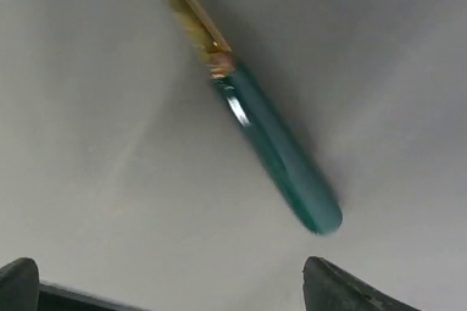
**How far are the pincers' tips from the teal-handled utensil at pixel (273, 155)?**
48 millimeters

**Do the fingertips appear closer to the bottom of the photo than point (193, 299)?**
no

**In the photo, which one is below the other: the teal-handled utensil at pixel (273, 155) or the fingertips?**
the fingertips

